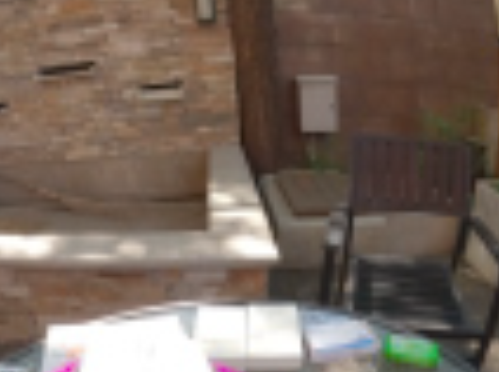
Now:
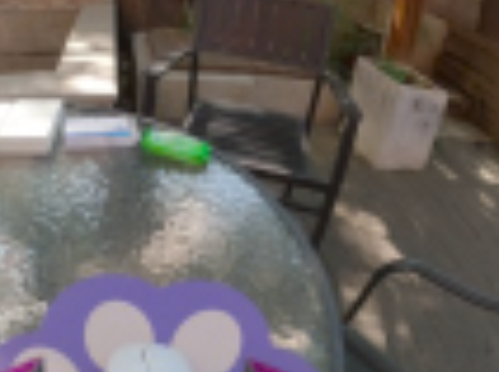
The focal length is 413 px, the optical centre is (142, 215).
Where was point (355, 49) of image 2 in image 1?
[465, 166]
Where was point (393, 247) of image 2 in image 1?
out of view
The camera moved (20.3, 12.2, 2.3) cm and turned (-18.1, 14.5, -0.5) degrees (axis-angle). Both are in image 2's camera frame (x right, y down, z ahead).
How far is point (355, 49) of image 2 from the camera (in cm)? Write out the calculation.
Match in image 1: (465, 166)
Lens distortion: too large to triangulate
Estimated depth ≈ 296.1 cm
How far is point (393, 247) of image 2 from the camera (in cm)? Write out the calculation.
Match in image 1: out of view, so can't triangulate
Estimated depth ≈ 153.2 cm
